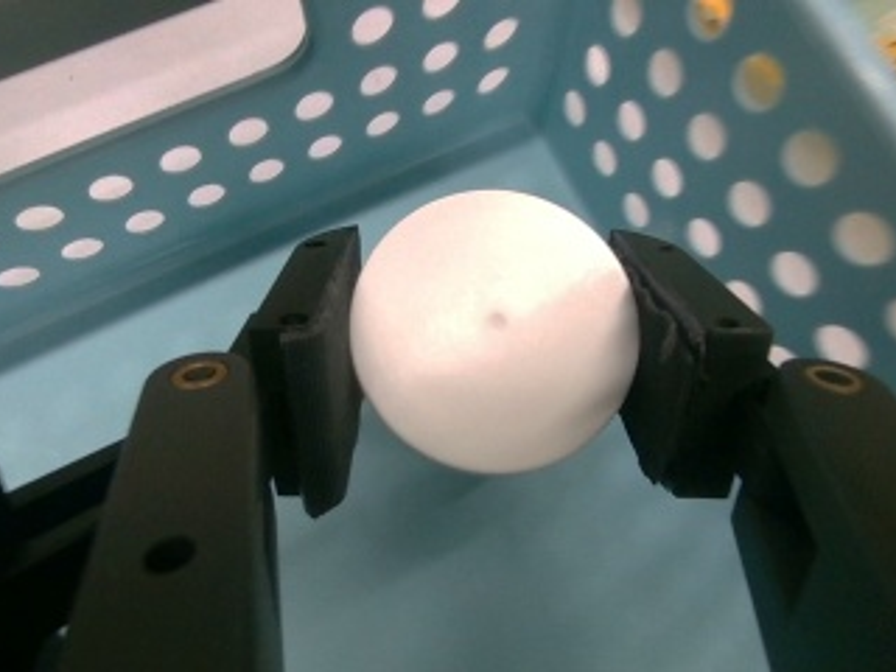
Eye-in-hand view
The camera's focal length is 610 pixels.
**I want to know how far the blue perforated basket at pixel (729, 133) is from the camera. Answer in inches.**
Around 4.3 inches.

**Wider than 0.6 inches? I mean the white ball at pixel (497, 329). Yes or no?**
yes

**What's the range from the camera to the white ball at pixel (497, 329) in inches?**
Looks like 3.0 inches.

